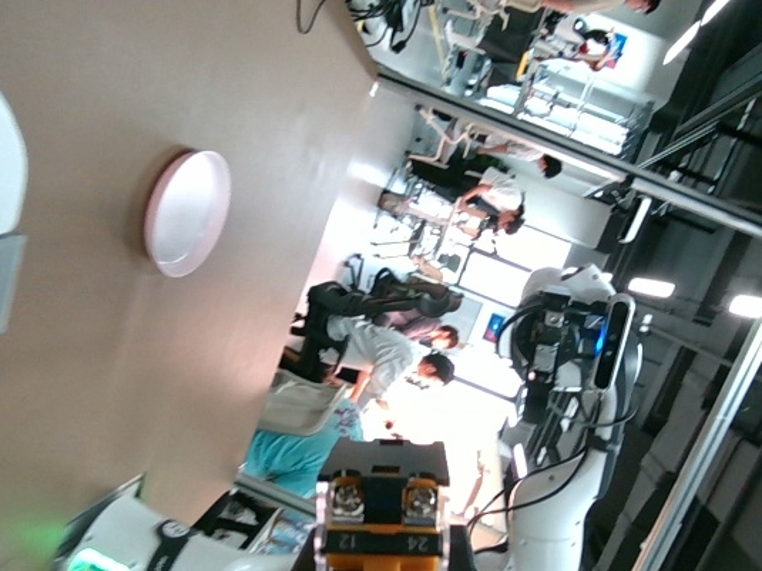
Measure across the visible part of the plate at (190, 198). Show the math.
Physical size ≈ 17.1 cm
Edge pixels: (166, 273), (207, 152)
Apparent size = √((207 − 166)² + (273 − 152)²) = 128 px
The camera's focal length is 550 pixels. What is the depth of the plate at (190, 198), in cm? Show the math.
Distance from the camera = focal length × physical size ÷ apparent size = 550 × 17.1 ÷ 128 = 73.5 cm
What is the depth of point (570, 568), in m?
0.835
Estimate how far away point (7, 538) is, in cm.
65.7
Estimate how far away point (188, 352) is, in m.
0.924
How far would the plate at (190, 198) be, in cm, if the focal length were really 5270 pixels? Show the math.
Distance from the camera = focal length × physical size ÷ apparent size = 5270 × 17.1 ÷ 128 = 704.0 cm
